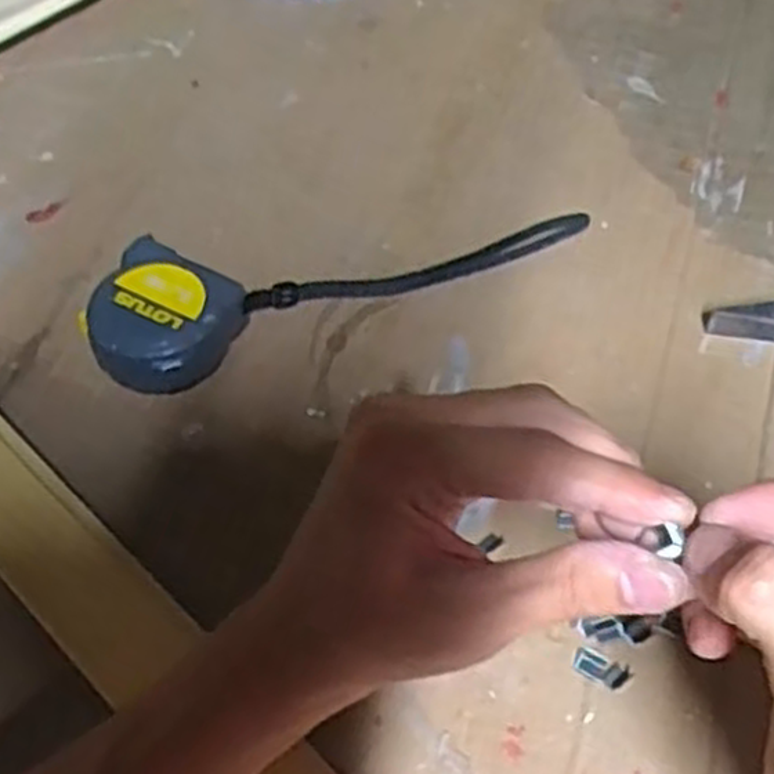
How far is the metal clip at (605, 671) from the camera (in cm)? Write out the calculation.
Edges: (574, 655), (628, 681)
Real span ≈ 2.2 cm
Apparent span = sqrt((628 - 574)^2 + (681 - 655)^2) = 60 px
Focal length ≈ 1000 px
Distance from the camera = focal length * real span / apparent span = 1000 * 2.2 / 60 = 36.7 cm
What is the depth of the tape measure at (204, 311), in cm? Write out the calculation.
Edges: (120, 257), (583, 231)
Real span ≈ 21.9 cm
Apparent span = sqrt((583 - 120)^2 + (257 - 231)^2) = 464 px
Distance from the camera = focal length * real span / apparent span = 1000 * 21.9 / 464 = 47.2 cm
